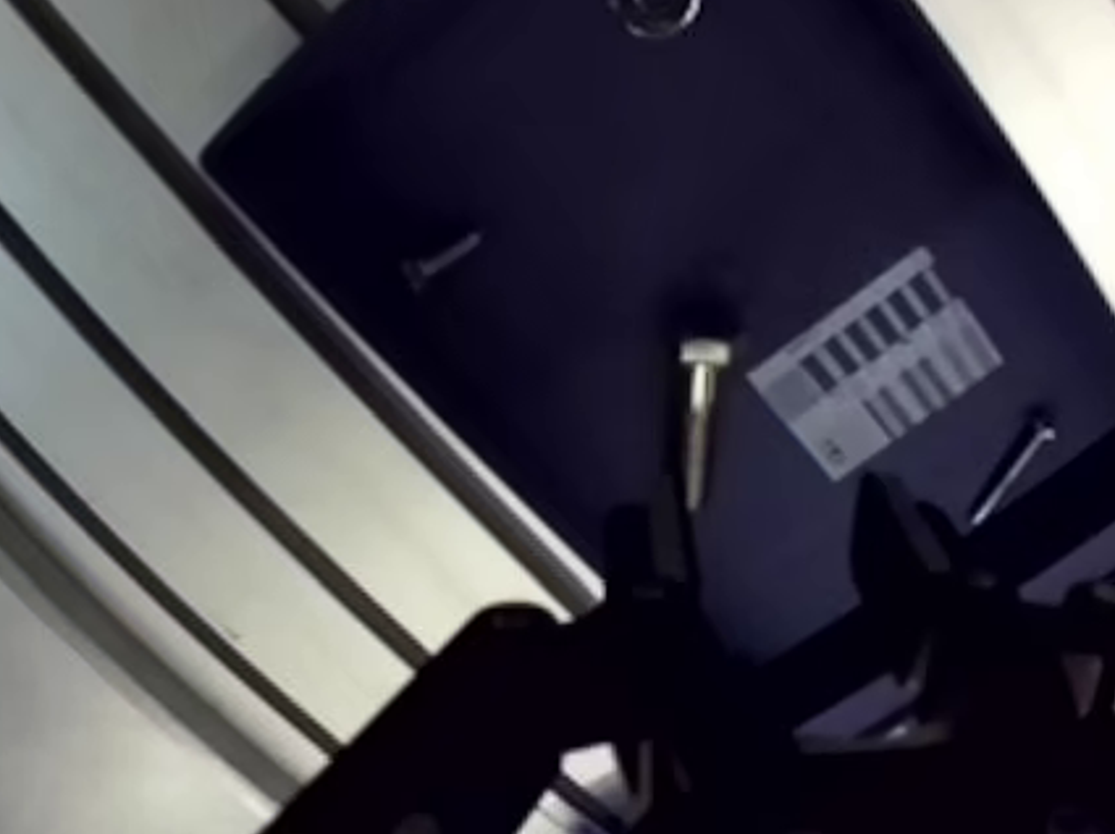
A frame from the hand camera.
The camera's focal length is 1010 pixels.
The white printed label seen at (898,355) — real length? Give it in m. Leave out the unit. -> 0.049
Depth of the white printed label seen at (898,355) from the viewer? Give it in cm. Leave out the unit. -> 22.2
